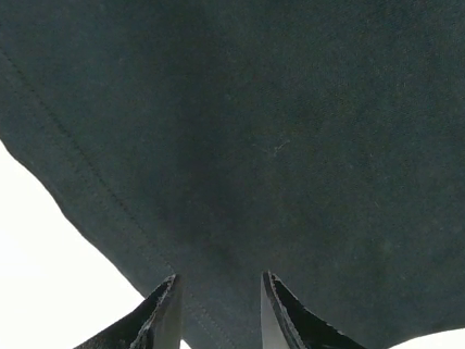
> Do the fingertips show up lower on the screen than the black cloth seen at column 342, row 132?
yes
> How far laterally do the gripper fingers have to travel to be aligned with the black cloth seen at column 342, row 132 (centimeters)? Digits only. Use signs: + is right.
+4.1
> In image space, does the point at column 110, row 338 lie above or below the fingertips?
below
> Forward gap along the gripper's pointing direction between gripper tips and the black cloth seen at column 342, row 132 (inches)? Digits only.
1.4
